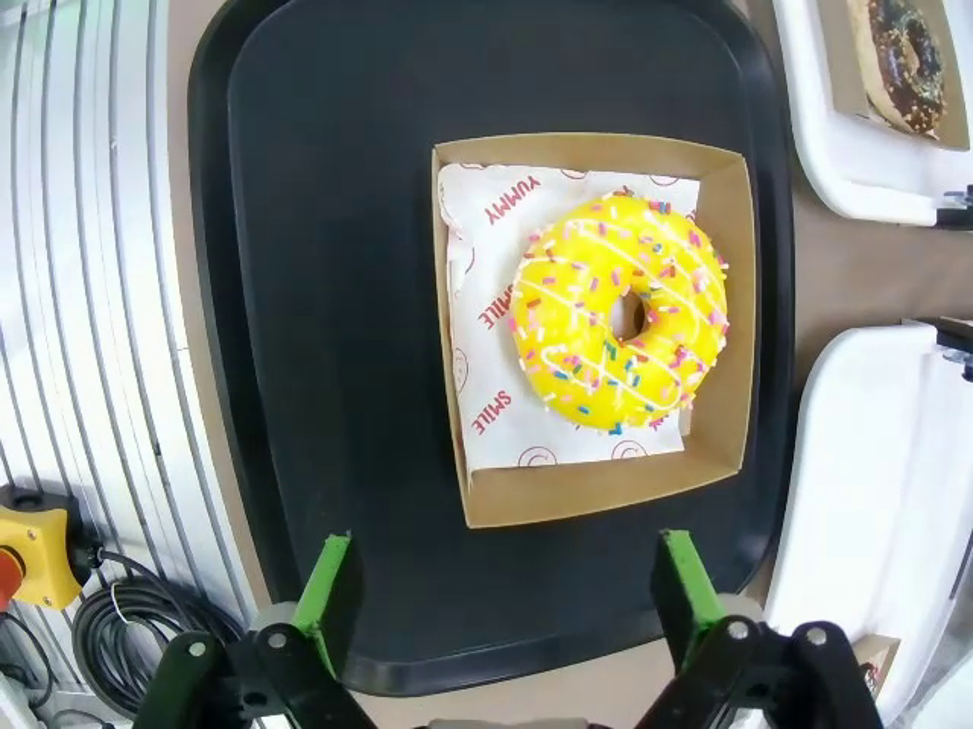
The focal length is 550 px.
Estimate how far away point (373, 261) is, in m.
0.21
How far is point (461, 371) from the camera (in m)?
0.22
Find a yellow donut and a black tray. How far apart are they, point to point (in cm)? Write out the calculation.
Yellow donut: pixel (619, 243), depth: about 19.0 cm
Black tray: pixel (323, 99), depth: about 19.3 cm
Gap in the image plane: about 12.9 cm
Depth gap = 19.3 - 19.0 = 0.3 cm
Distance = sqrt(gap in the image plane^2 + depth gap^2) = sqrt(12.9^2 + 0.3^2) = 12.9 cm
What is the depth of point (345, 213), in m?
0.21
